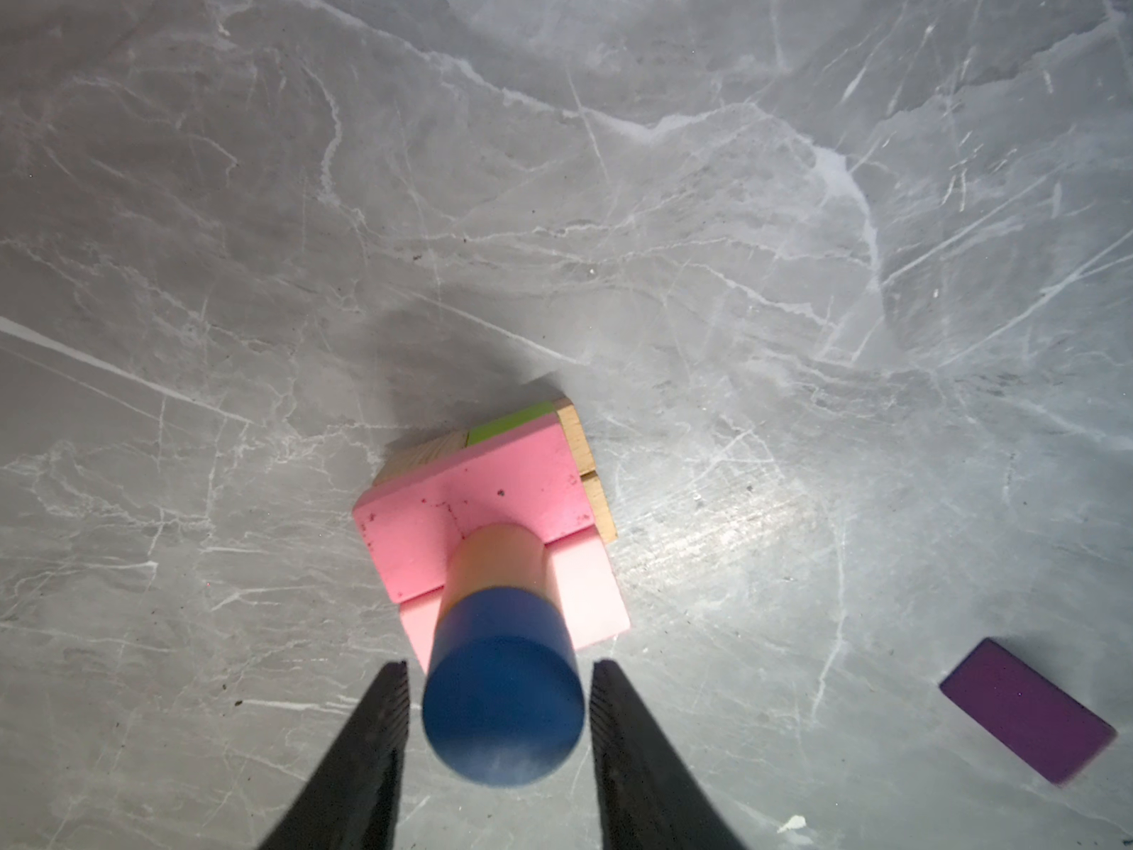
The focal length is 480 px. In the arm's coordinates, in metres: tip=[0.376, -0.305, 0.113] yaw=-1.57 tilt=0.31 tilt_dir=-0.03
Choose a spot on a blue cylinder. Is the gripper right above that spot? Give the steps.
Blue cylinder: pixel (503, 699)
Where the gripper would land: (496, 694)
Error right in the picture: about 0.001 m
Error up in the picture: about 0.005 m
Picture right, in the arm's axes = (cos(yaw), sin(yaw)) = (cos(-1.57), sin(-1.57)) = (0.001, -1.000)
Picture up, in the arm's axes = (-sin(yaw), cos(yaw)) = (1.000, 0.001)
Move = error right * picture right + error up * picture up = 0.001 * (0.001, -1.000) + 0.005 * (1.000, 0.001) = (0.005, -0.001) m
New position = tip + move = (0.376, -0.305) + (0.005, -0.001) = (0.381, -0.306) m
Distance to move = sqrt(0.005^2 + (-0.001)^2) = 0.005 m
Lined up (within 0.02 m)? 0.005 < 0.02, so yes
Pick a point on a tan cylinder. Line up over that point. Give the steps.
Tan cylinder: pixel (494, 557)
Where the gripper would land: (496, 694)
Error right in the picture: about -0.001 m
Error up in the picture: about 0.018 m
Picture right, in the arm's axes = (cos(yaw), sin(yaw)) = (cos(-1.57), sin(-1.57)) = (0.001, -1.000)
Picture up, in the arm's axes = (-sin(yaw), cos(yaw)) = (1.000, 0.001)
Move = error right * picture right + error up * picture up = -0.001 * (0.001, -1.000) + 0.018 * (1.000, 0.001) = (0.018, 0.001) m
New position = tip + move = (0.376, -0.305) + (0.018, 0.001) = (0.394, -0.304) m
Distance to move = sqrt(0.018^2 + 0.001^2) = 0.018 m
Lined up before the move (within 0.02 m)? 0.018 < 0.02, so yes
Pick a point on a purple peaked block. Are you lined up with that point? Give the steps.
Purple peaked block: pixel (1026, 710)
Where the gripper would land: (496, 694)
Error right in the picture: about 0.215 m
Error up in the picture: about -0.073 m
Picture right, in the arm's axes = (cos(yaw), sin(yaw)) = (cos(-1.57), sin(-1.57)) = (0.001, -1.000)
Picture up, in the arm's axes = (-sin(yaw), cos(yaw)) = (1.000, 0.001)
Move = error right * picture right + error up * picture up = 0.215 * (0.001, -1.000) + (-0.073) * (1.000, 0.001) = (-0.073, -0.215) m
New position = tip + move = (0.376, -0.305) + (-0.073, -0.215) = (0.303, -0.520) m
Distance to move = sqrt((-0.073)^2 + (-0.215)^2) = 0.227 m
Lined up (within 0.02 m)? 0.227 >= 0.02, so no
